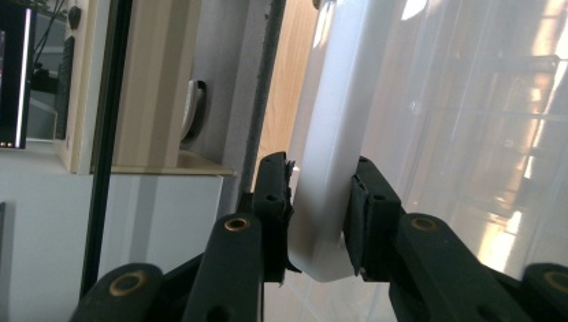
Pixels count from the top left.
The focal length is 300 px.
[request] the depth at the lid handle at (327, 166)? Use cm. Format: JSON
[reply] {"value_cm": 9.1}
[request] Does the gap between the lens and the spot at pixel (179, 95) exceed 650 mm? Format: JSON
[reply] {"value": true}
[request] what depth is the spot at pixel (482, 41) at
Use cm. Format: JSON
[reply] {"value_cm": 27.0}
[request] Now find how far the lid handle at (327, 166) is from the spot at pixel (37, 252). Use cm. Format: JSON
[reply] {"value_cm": 144.9}
